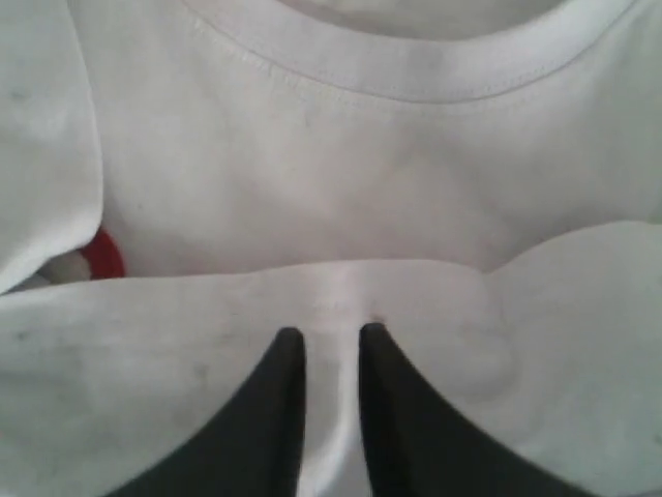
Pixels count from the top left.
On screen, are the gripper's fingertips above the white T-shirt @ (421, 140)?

no

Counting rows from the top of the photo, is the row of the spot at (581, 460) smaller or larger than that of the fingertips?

larger

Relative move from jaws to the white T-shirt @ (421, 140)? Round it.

1 inch to the right, then 2 inches up, then 2 inches forward

